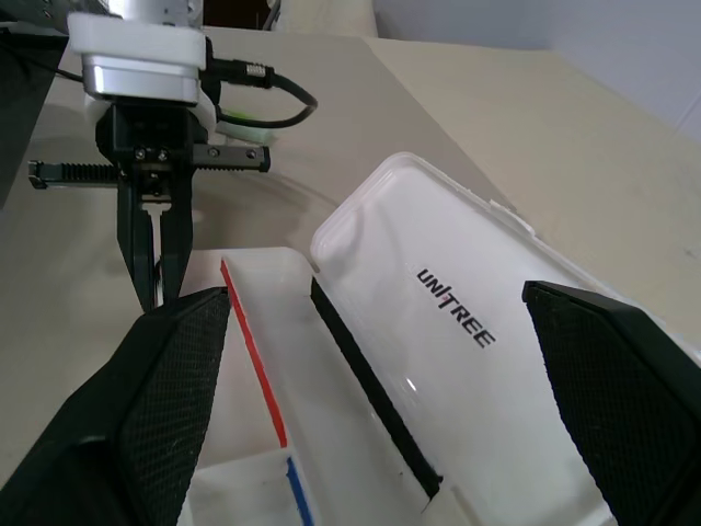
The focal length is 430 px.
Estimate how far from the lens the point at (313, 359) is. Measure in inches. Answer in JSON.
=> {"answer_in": 9.5}
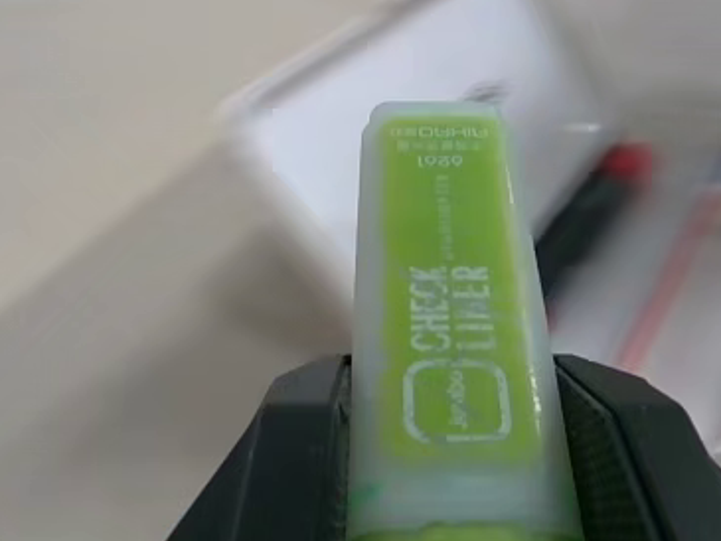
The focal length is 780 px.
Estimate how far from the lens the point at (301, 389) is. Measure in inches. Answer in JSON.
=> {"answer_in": 3.3}
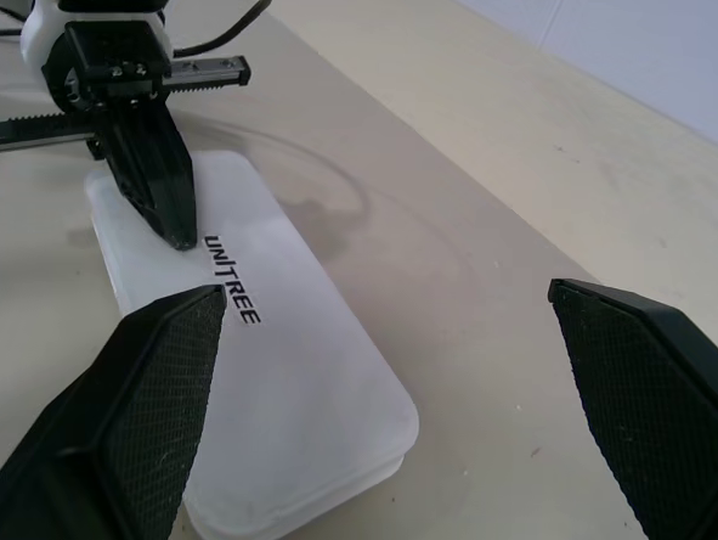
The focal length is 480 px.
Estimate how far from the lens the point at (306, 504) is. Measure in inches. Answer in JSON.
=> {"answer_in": 7.0}
